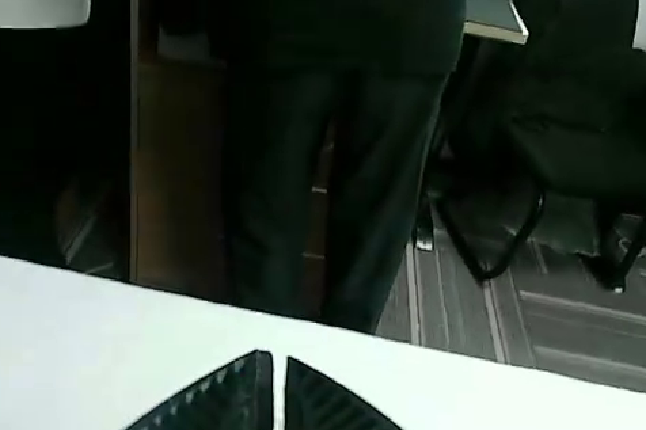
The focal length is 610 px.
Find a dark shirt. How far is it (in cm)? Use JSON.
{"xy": [346, 11], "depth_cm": 85.7}
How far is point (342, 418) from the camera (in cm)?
11.3
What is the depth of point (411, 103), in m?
0.944
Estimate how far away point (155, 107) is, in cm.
129.3
